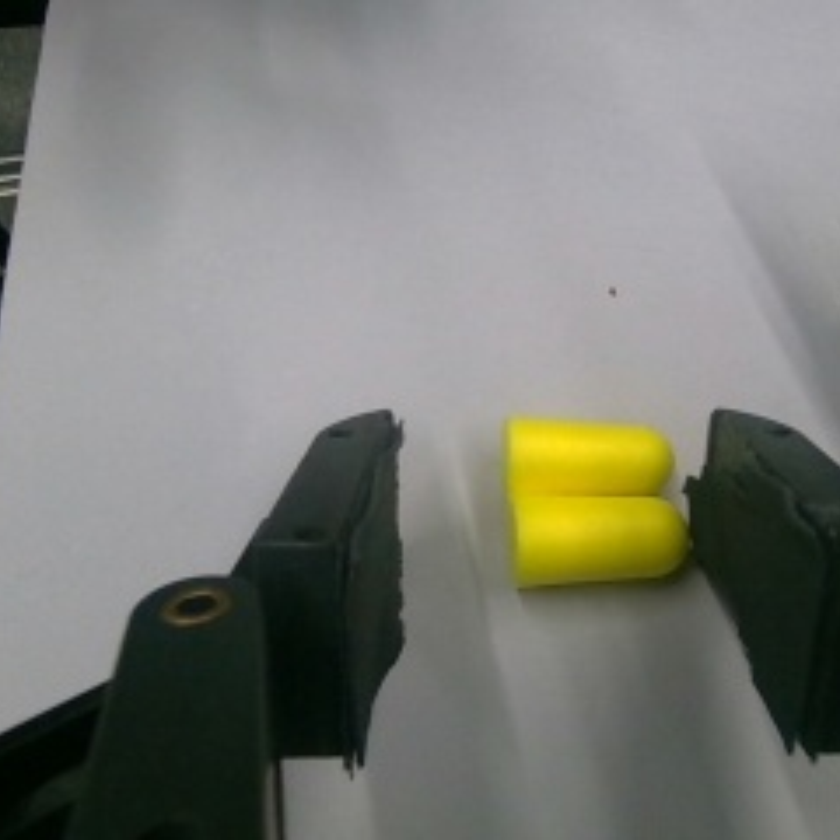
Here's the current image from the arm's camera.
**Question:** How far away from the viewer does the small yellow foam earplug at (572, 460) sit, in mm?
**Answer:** Estimated at 104 millimetres.

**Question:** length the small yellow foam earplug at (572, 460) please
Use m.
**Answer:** I'd say 0.023 metres.

